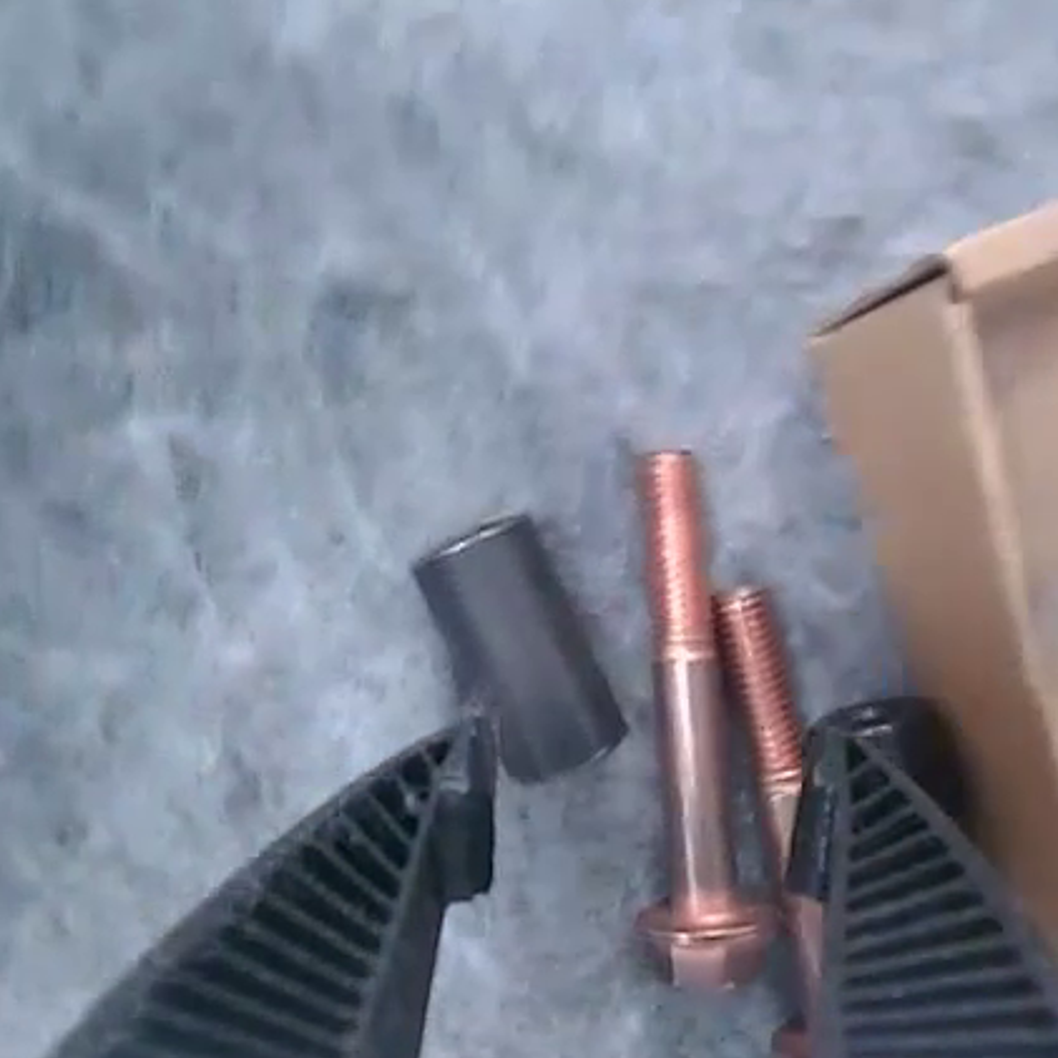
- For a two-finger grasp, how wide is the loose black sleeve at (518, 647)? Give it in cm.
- 2.0 centimeters
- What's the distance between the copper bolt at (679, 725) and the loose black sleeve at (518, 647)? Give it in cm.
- 2.8 centimeters
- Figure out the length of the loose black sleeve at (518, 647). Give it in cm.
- 3.5 centimeters
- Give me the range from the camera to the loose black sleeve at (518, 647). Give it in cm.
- 15.2 centimeters
